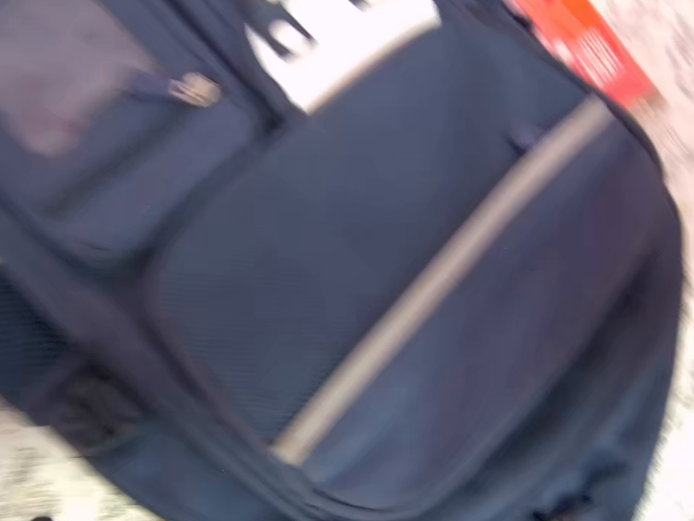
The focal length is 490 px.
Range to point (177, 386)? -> 8.0 inches
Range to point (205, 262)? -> 8.3 inches
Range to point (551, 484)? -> 8.7 inches
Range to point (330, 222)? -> 9.1 inches
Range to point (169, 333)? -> 7.9 inches
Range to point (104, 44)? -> 9.6 inches
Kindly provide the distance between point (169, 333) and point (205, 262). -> 1.3 inches
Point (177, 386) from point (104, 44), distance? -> 6.6 inches
